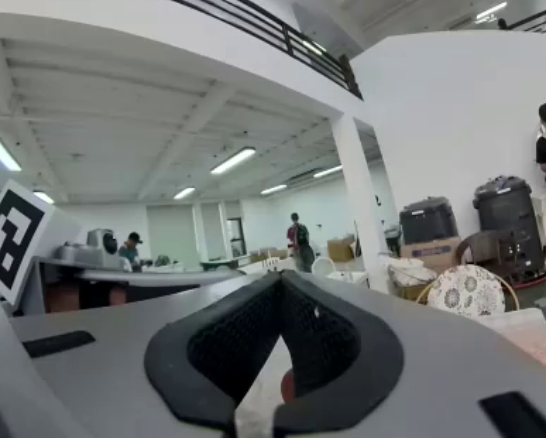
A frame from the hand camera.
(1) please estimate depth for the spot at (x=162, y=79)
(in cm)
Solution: Approximately 143 centimeters
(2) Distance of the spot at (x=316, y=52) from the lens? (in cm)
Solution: Approximately 245 centimeters
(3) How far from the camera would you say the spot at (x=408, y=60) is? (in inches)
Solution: Approximately 85 inches
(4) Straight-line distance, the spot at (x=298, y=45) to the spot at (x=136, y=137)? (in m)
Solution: Approximately 2.49 meters
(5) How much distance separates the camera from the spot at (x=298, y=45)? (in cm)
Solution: Approximately 221 centimeters
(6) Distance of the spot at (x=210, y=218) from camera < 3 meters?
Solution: No
